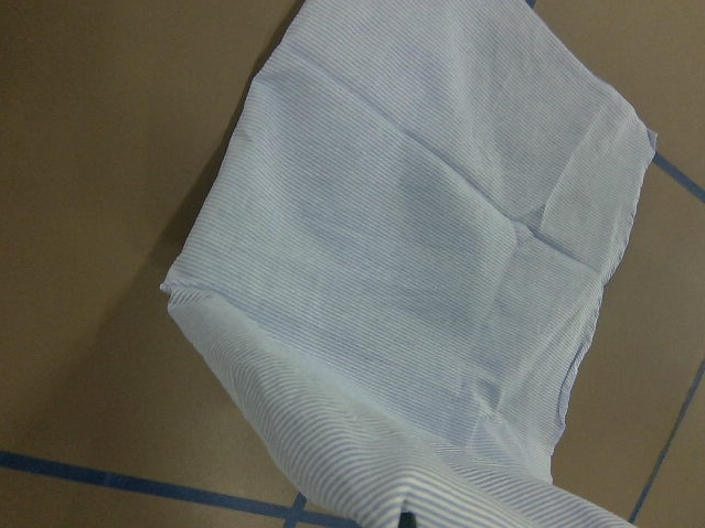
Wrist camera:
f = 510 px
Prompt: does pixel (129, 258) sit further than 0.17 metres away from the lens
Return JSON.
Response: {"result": true}

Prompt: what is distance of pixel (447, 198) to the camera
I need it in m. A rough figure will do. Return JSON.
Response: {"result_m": 0.39}

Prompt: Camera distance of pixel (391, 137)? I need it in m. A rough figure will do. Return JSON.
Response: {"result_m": 0.37}

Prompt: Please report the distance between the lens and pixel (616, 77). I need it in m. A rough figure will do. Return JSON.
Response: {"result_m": 0.44}

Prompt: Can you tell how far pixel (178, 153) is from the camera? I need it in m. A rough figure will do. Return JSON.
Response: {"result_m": 0.32}

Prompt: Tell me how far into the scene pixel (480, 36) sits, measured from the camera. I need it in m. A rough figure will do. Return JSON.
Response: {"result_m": 0.38}

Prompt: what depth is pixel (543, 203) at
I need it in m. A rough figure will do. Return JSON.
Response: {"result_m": 0.42}

